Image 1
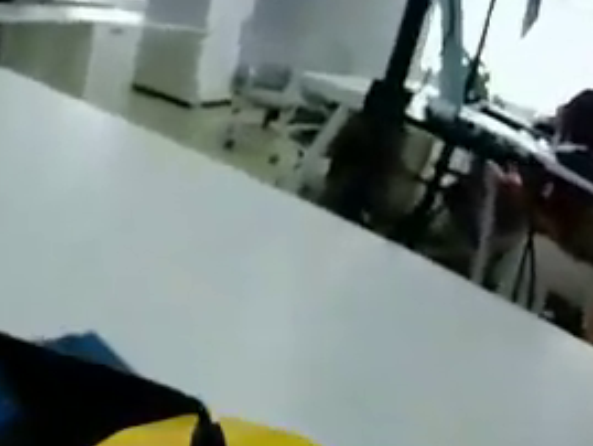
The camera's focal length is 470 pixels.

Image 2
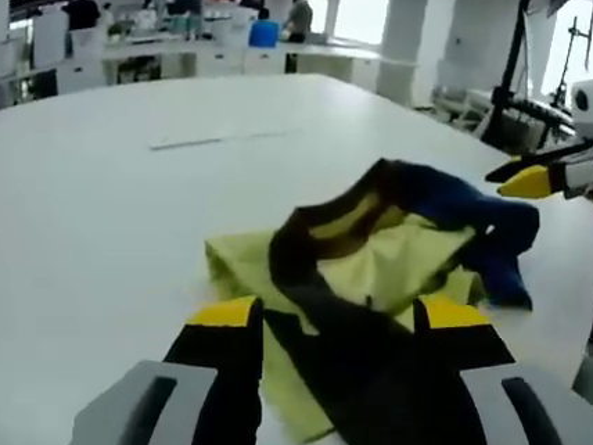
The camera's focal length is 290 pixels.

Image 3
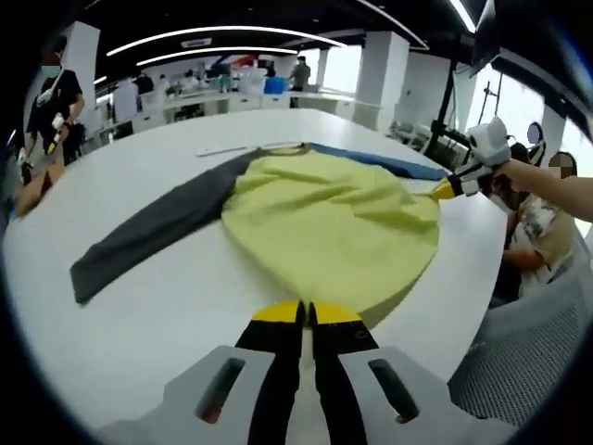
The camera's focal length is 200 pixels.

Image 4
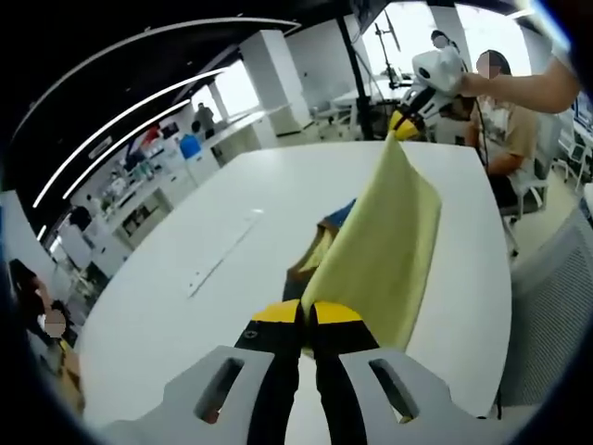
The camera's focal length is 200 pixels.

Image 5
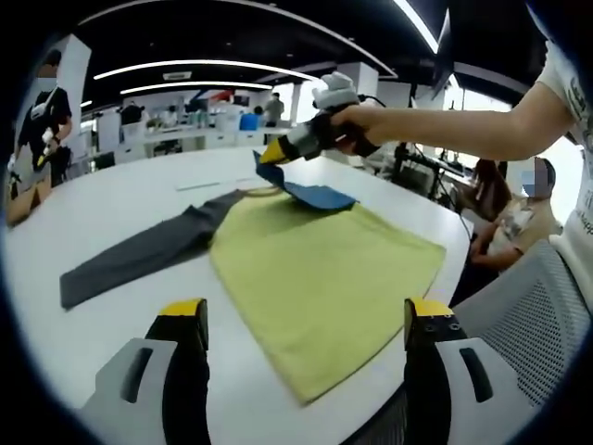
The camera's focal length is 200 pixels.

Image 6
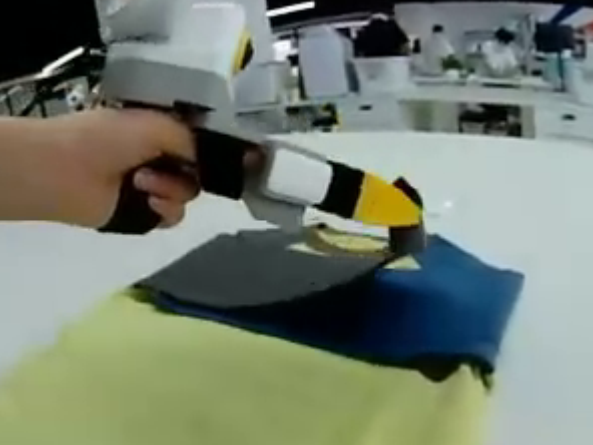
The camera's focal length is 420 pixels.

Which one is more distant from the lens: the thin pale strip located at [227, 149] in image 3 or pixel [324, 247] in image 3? The thin pale strip located at [227, 149] in image 3.
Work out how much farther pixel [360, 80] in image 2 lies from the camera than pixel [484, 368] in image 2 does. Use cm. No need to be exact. ~274 centimetres.
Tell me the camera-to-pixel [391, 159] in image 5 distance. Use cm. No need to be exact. ~223 centimetres.
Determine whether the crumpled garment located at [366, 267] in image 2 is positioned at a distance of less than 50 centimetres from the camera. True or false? True.
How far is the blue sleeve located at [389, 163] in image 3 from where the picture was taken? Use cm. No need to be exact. ~45 centimetres.
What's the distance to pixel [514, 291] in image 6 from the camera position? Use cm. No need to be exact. ~31 centimetres.
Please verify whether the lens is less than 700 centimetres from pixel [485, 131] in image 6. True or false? True.
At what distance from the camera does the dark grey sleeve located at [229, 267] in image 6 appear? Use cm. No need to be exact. ~42 centimetres.
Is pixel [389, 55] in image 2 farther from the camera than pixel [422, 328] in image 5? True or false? True.
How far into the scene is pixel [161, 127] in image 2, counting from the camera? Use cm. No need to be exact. ~51 centimetres.
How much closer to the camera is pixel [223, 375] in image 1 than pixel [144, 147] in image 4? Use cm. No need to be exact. 359 centimetres.
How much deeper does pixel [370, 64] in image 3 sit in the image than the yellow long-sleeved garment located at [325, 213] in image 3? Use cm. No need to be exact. ~274 centimetres.
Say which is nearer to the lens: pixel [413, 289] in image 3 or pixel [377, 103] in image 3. Pixel [413, 289] in image 3.
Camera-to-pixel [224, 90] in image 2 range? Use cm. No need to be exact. ~77 centimetres.
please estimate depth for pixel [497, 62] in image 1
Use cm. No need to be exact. ~362 centimetres.
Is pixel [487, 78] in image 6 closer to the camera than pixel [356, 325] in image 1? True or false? False.
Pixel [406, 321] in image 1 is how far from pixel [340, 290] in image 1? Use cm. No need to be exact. ~6 centimetres.
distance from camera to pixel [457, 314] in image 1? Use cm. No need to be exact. ~41 centimetres.
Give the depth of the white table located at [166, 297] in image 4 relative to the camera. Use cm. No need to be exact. ~38 centimetres.
